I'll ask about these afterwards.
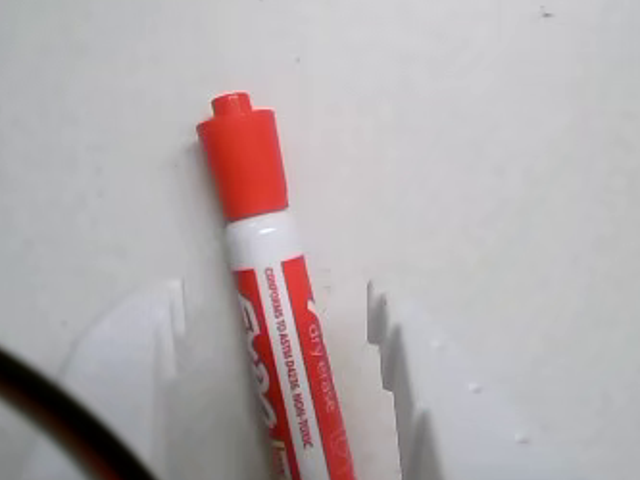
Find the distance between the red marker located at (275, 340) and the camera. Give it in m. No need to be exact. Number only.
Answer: 0.16
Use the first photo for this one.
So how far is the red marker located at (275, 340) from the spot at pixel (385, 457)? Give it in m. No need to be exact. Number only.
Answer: 0.04
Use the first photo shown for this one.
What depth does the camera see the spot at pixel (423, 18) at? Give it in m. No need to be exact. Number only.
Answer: 0.18
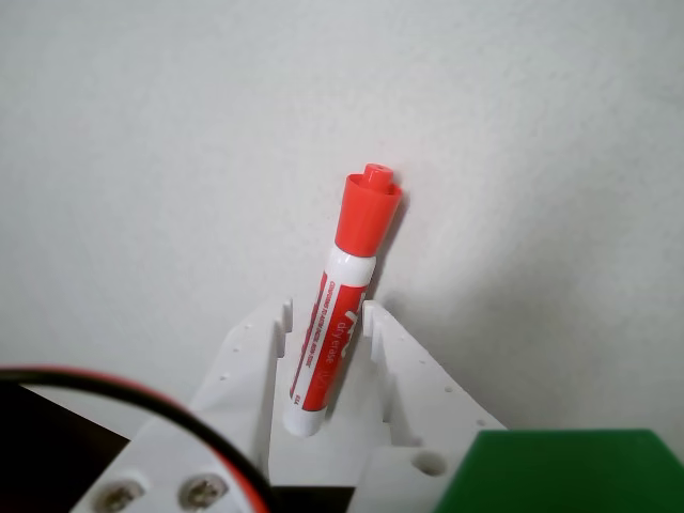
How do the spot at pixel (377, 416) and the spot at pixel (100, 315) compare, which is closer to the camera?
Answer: spot at pixel (377, 416)
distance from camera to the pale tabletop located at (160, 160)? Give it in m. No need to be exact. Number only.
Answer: 0.14
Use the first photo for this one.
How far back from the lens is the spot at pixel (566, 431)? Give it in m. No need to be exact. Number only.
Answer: 0.18
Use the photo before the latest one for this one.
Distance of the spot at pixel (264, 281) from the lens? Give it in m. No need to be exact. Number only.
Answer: 0.16
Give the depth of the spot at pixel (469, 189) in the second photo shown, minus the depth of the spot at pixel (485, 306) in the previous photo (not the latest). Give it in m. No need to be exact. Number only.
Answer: -0.06
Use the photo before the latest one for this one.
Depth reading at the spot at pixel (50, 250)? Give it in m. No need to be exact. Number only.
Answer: 0.17
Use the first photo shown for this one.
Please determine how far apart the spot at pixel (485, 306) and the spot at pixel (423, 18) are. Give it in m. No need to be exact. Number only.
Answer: 0.08
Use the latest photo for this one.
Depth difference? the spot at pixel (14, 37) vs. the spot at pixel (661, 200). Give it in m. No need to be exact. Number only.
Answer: 0.04
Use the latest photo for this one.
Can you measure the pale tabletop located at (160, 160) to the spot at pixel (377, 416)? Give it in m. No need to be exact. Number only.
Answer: 0.14
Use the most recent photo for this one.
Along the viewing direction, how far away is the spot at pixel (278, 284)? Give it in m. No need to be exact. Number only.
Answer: 0.15
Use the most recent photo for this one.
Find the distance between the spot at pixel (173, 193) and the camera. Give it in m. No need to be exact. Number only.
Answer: 0.15
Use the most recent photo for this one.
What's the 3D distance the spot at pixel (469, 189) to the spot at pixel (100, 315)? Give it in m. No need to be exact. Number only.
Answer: 0.19
